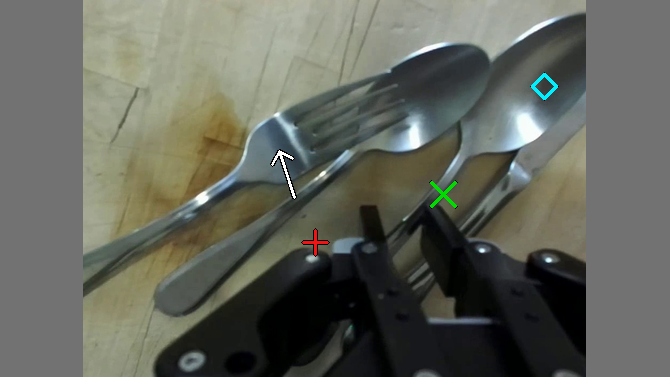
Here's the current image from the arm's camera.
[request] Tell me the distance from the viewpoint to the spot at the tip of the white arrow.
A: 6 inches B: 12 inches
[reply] A
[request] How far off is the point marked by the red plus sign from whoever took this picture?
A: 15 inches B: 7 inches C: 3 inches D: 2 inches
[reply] B
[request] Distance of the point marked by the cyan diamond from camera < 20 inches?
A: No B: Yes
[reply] B
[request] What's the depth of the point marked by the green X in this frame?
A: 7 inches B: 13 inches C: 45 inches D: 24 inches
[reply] A
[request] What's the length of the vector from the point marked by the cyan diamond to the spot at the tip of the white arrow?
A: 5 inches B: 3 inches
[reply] A
